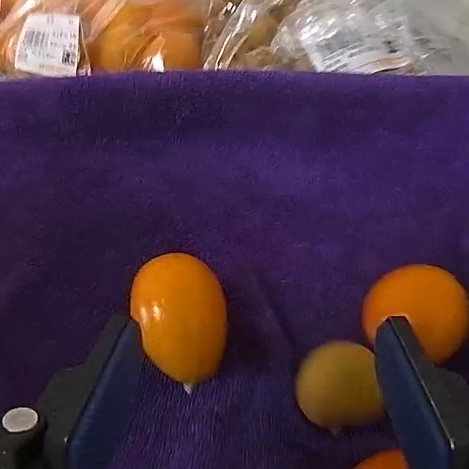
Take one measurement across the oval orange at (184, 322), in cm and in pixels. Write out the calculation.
True span ~ 4.2 cm
Edge pixels: (159, 256), (206, 379)
Apparent span = sqrt((206 - 159)**2 + (379 - 256)**2) = 132 px
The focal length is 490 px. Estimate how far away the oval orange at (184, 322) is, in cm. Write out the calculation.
Depth = focal length * true span / apparent span = 490 * 4.2 / 132 = 15.6 cm
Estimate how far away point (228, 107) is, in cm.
21.0
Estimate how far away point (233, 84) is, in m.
0.206
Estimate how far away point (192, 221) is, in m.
0.197
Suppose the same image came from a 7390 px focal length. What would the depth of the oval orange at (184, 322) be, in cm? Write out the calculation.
Depth = focal length * true span / apparent span = 7390 * 4.2 / 132 = 235.1 cm
